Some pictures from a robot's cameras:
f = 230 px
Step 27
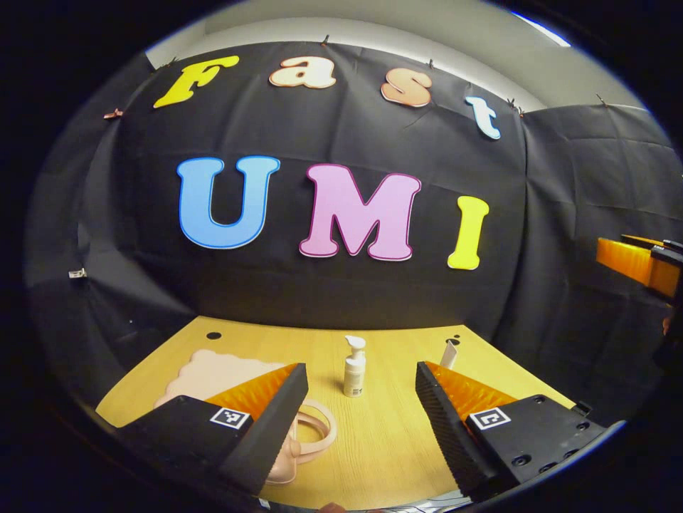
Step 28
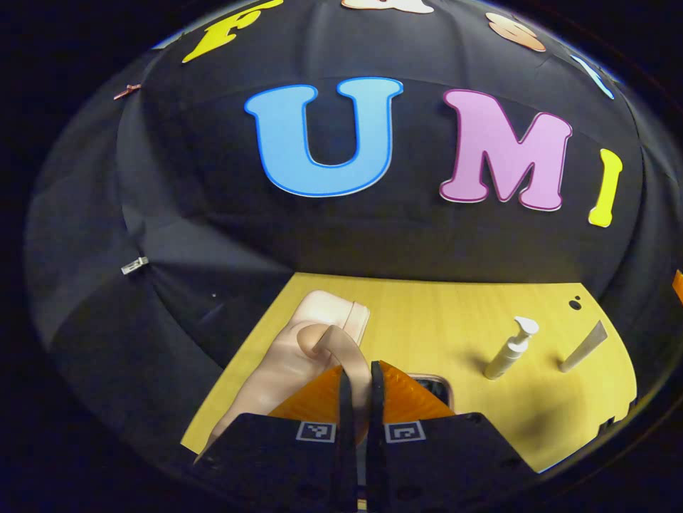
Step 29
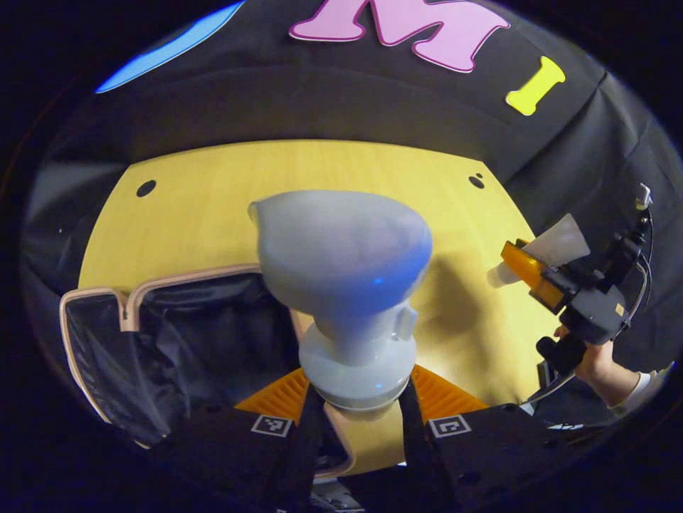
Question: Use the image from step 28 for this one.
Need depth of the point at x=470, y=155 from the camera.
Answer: approx. 379 mm

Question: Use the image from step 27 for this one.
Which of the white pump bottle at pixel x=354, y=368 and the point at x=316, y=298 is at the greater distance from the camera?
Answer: the point at x=316, y=298

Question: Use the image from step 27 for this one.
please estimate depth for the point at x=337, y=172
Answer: approx. 643 mm

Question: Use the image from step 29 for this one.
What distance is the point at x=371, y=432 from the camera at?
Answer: approx. 205 mm

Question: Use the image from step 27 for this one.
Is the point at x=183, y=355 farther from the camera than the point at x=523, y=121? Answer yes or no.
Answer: no

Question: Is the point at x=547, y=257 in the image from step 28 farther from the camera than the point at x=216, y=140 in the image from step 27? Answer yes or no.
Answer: no

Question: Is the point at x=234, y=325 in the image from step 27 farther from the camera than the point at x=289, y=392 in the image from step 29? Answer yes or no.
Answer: yes

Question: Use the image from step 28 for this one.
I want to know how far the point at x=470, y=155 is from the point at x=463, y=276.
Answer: approx. 378 mm

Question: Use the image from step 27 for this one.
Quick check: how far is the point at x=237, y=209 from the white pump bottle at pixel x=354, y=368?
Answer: approx. 583 mm

